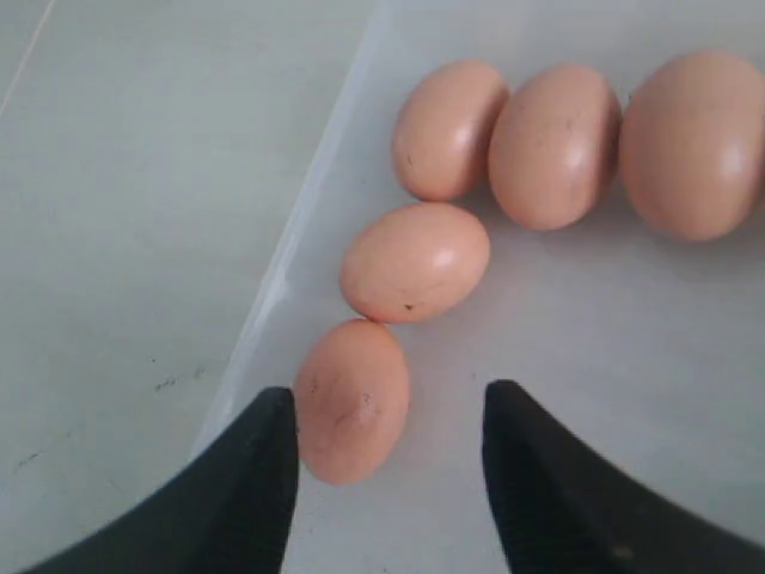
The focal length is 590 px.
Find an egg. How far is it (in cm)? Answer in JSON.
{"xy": [442, 132], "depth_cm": 20.3}
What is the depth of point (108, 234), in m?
0.39
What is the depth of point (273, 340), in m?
0.28
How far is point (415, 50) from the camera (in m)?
0.29
